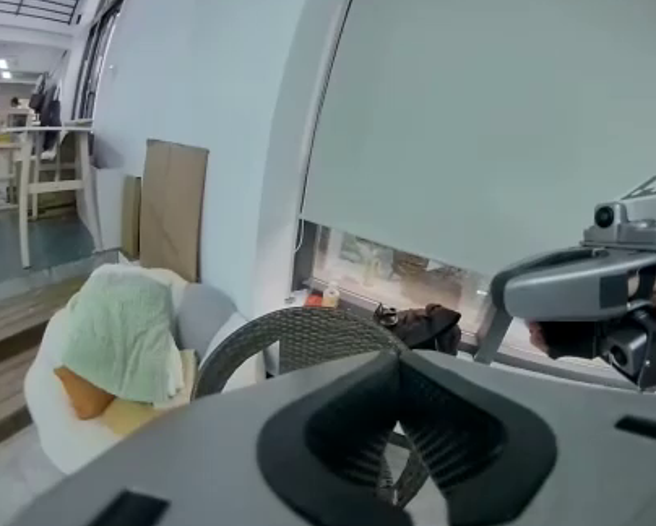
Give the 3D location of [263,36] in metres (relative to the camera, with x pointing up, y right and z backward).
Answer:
(0.795, -0.288, -0.698)

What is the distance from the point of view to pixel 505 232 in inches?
25.91

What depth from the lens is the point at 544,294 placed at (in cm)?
9.9

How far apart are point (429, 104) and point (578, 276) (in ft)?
2.72

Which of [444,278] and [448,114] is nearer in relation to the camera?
[448,114]

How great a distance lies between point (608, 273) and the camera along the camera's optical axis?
0.252 ft

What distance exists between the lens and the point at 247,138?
830mm

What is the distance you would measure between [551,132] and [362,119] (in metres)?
0.67

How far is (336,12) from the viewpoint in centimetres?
70.5

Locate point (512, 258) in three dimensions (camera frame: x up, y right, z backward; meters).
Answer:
(0.001, 0.606, -0.666)

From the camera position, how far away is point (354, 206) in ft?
2.96

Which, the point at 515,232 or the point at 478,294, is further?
the point at 478,294

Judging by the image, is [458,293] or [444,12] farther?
[458,293]

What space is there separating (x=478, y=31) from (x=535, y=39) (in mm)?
209

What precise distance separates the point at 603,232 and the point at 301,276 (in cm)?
118.9

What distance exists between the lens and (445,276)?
106.5 centimetres

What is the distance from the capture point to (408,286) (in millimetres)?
1189
